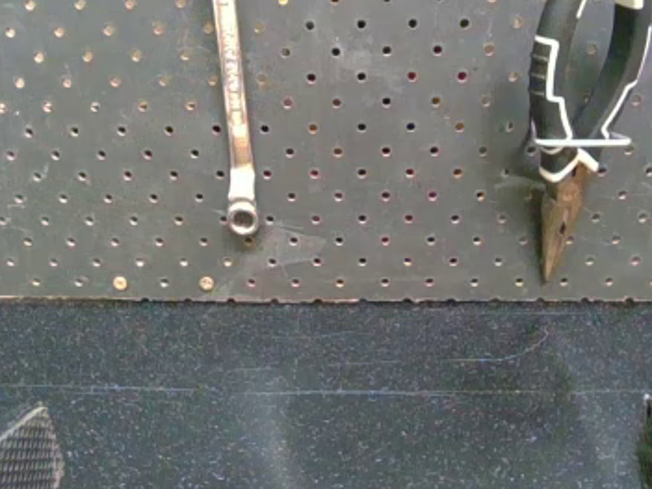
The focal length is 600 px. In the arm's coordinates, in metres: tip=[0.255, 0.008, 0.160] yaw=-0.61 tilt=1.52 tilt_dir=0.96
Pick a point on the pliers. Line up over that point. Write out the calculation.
Pliers: at (613, 88)
Spot straight below the gripper: below the image
Error right in the image ~ 0.121 m
Error up in the image ~ 0.222 m
Image right, in the arm's axes = (cos(yaw), sin(yaw)) = (cos(-0.61), sin(-0.61)) = (0.820, -0.573)
Image up, in the arm's axes = (-sin(yaw), cos(yaw)) = (0.573, 0.820)
Move = error right * image right + error up * image up = 0.121 * (0.820, -0.573) + 0.222 * (0.573, 0.820) = (0.226, 0.113) m
Target = tip + move = (0.255, 0.008) + (0.226, 0.113) = (0.481, 0.121) m
Distance to move = sqrt(0.226**2 + 0.113**2) = 0.253 m
Lined up before the move (within 0.02 m)? 0.253 >= 0.02, so no
